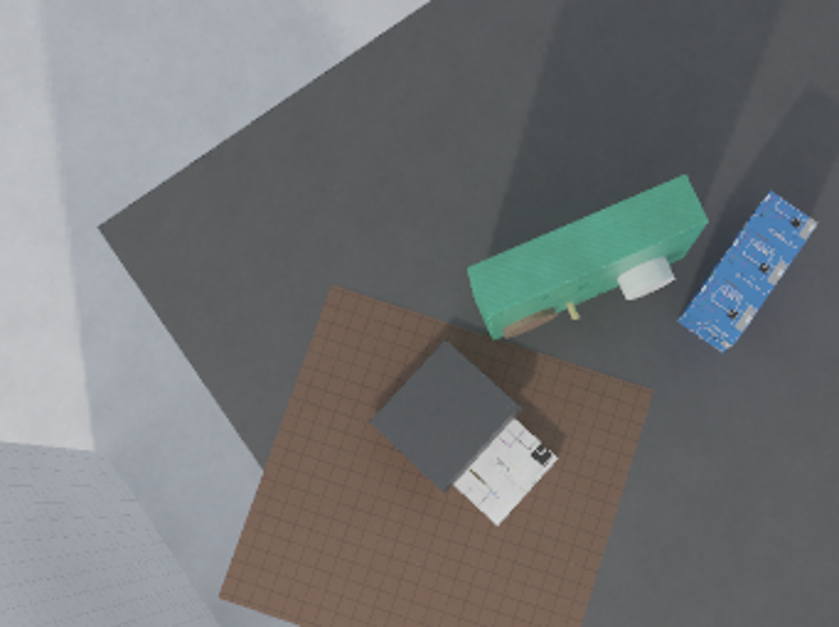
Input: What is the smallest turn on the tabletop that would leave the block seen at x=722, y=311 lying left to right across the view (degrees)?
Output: 54 deg.
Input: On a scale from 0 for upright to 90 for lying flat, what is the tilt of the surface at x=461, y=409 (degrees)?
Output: 78 deg.
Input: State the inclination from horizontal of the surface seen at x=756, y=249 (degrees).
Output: 0 deg.
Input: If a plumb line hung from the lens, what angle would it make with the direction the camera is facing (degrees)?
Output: 10 deg.
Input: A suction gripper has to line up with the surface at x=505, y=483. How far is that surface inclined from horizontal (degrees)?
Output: 0 deg.
